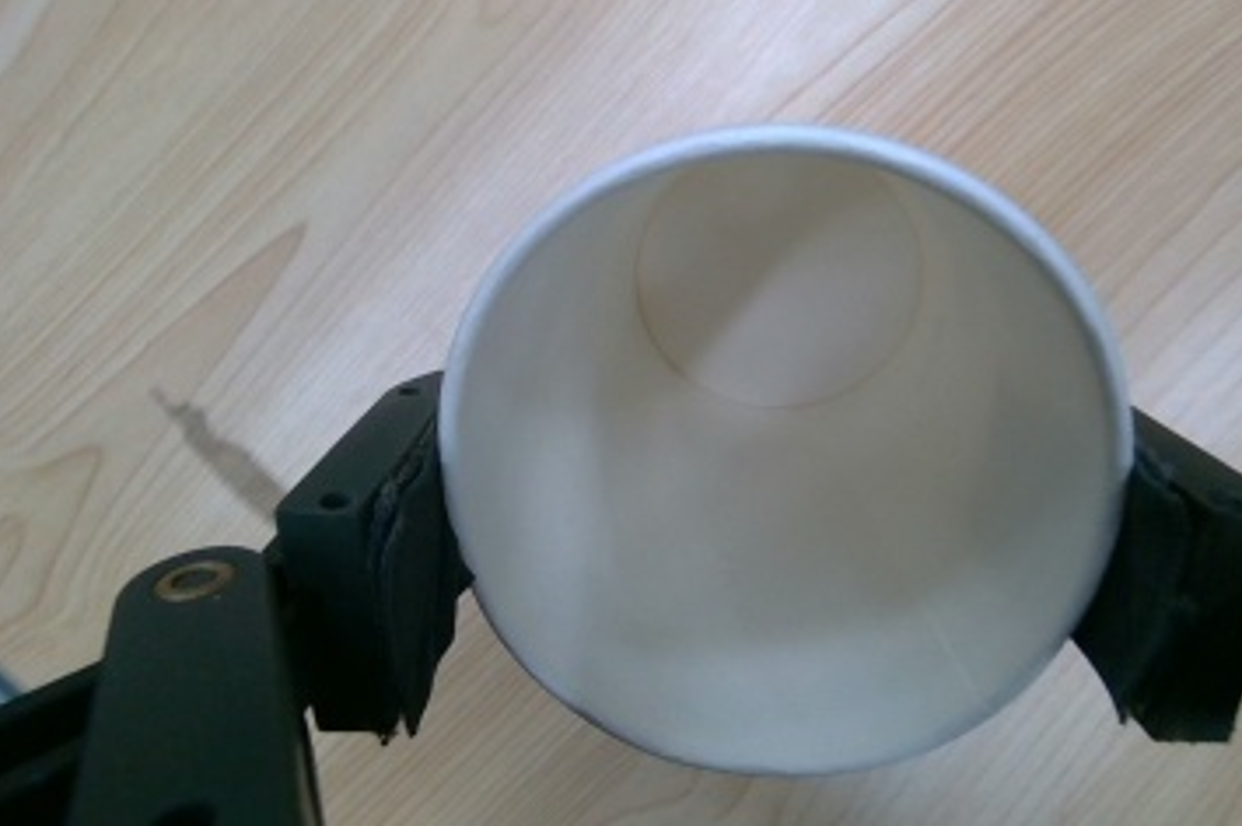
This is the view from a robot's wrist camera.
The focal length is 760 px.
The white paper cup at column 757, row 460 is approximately 7.0 cm in width.
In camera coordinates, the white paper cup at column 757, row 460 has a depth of 13.7 cm.
